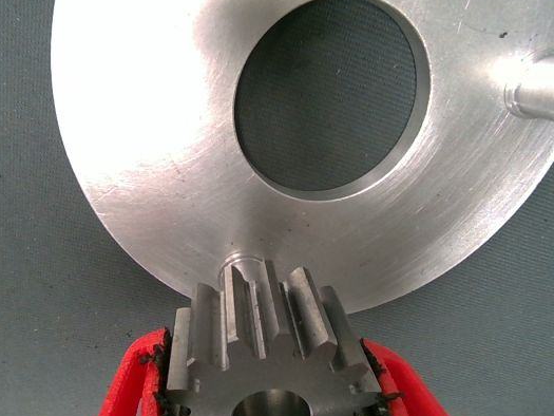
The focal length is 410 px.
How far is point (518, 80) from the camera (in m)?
0.101
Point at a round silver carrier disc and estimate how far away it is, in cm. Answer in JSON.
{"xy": [147, 64], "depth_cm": 9.3}
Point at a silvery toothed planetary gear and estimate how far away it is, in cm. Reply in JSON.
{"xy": [273, 384], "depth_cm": 7.5}
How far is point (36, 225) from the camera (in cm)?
11.8
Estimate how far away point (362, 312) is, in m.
0.144
